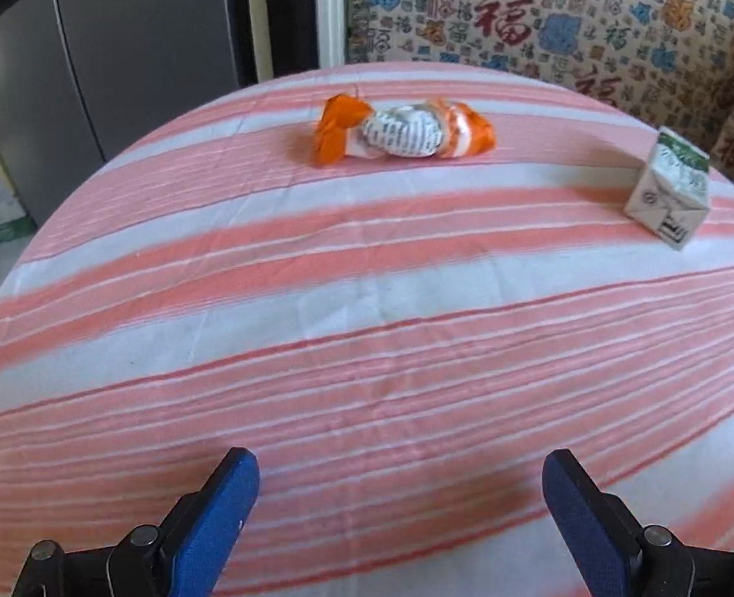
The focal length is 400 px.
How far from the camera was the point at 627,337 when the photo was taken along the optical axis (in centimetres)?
13.2

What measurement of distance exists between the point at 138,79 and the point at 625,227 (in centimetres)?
97.6

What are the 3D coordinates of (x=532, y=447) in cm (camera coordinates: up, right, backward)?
(-4.3, 4.9, -10.4)

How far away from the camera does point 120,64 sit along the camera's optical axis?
670 mm

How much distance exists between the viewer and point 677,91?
0.629m

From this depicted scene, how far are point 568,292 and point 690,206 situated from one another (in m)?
0.107

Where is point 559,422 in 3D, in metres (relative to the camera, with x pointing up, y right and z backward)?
(-0.038, 0.060, -0.110)

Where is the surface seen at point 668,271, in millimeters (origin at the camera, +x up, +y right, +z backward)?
(19, 152, -159)

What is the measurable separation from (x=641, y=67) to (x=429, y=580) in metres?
0.999

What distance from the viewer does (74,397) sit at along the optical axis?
0.115 metres

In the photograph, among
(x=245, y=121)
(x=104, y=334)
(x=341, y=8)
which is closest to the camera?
(x=104, y=334)

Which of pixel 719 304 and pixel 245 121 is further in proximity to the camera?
pixel 245 121

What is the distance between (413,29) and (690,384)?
2.627ft

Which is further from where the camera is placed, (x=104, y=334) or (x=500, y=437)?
(x=104, y=334)

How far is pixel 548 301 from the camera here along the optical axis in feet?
0.469

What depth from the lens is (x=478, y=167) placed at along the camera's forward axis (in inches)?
8.21

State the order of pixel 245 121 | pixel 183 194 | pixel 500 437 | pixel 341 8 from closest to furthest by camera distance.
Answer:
pixel 500 437, pixel 183 194, pixel 245 121, pixel 341 8

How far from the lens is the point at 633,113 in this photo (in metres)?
0.713

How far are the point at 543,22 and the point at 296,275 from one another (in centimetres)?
81.0

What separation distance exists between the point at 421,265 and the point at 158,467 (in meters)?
0.119

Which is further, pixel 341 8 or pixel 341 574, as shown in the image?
pixel 341 8

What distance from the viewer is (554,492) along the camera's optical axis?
8.6cm

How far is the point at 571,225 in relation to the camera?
17.7 cm
